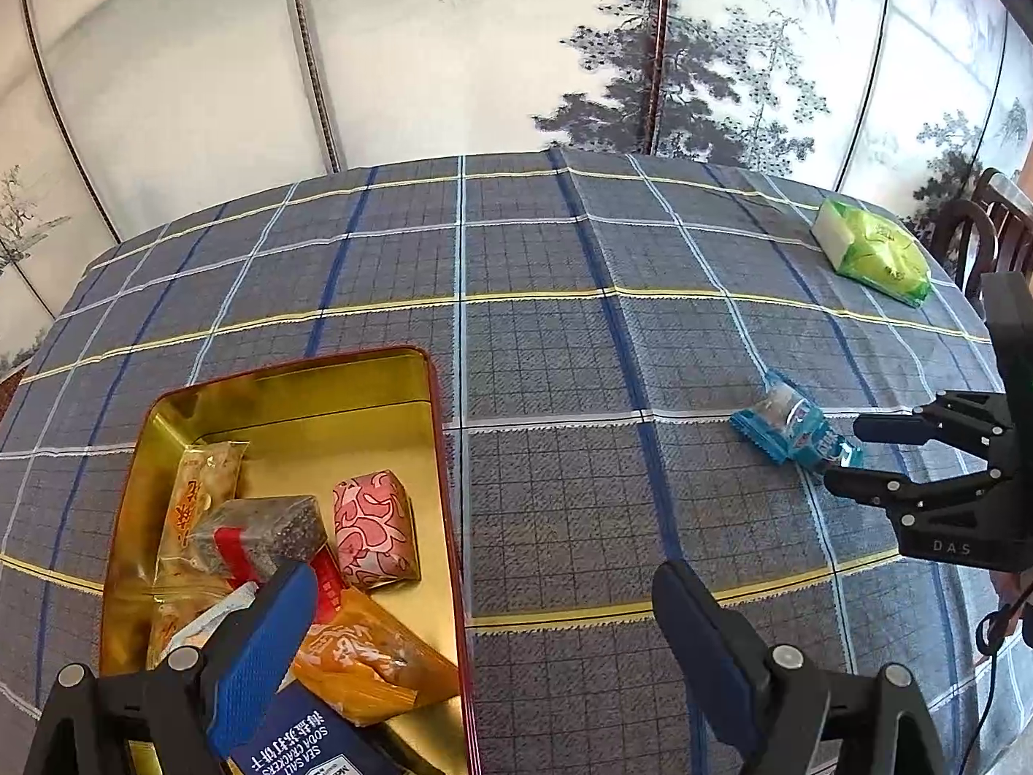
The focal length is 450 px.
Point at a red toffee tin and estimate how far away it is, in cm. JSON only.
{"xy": [421, 480], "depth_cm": 23.6}
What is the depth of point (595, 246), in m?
0.339
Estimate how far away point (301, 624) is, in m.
0.095
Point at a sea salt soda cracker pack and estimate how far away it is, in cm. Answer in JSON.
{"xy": [320, 770], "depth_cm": 13.3}
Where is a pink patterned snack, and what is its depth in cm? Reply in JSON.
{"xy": [374, 532], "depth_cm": 19.2}
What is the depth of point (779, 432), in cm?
22.4
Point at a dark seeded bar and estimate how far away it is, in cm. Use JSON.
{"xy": [269, 532], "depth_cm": 16.8}
